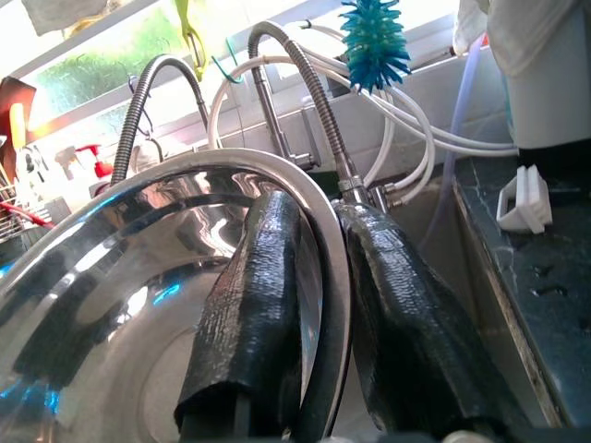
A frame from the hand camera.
Depth of the spot at (302, 148) minus depth of the spot at (341, 65) (inches)? 5.1
What distance is the spot at (73, 175) from the camera at (inches)? 25.2
Measure the straight-line distance from the spot at (302, 148) to the spot at (73, 175). I need it in inches. 16.7
hey which is further back, the spot at (578, 319) or the spot at (379, 235) spot at (578, 319)
Between the spot at (578, 319) and the spot at (341, 65), how far is it (inches)? 11.5
Based on this photo, what's the distance between the spot at (93, 80) and the spot at (66, 30) (inches)? 3.3
What's the distance to the spot at (66, 30) from the camera position (inches)? 23.4
